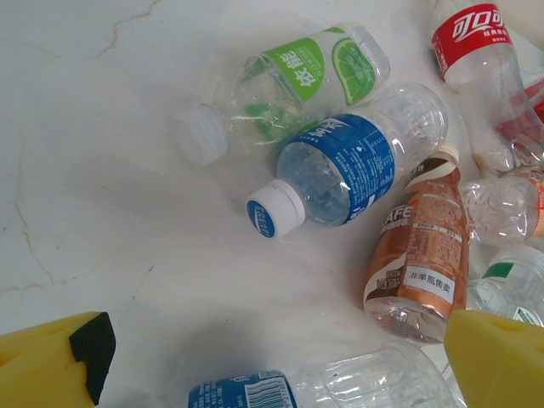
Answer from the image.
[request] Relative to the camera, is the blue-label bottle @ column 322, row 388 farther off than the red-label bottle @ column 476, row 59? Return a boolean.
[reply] false
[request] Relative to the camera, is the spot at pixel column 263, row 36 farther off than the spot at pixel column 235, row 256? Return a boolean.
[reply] true
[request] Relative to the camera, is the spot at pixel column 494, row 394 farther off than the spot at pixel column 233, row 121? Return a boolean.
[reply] false
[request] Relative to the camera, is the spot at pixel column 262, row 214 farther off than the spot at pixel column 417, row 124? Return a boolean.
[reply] false
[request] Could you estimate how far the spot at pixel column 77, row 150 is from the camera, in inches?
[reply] 7.7 in
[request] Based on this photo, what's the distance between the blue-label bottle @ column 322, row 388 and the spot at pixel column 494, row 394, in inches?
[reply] 5.8 in
